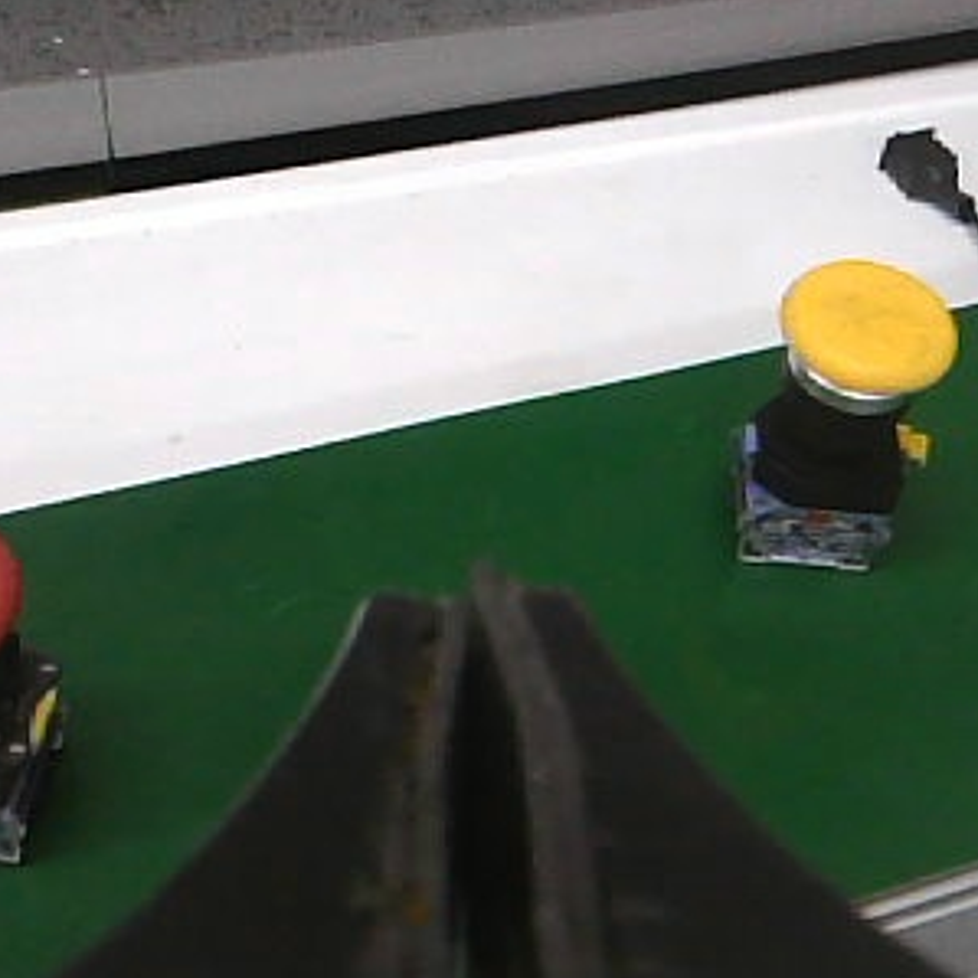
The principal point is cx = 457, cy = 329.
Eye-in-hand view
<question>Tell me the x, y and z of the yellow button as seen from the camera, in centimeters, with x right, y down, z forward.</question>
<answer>[8.6, -0.2, 33.9]</answer>
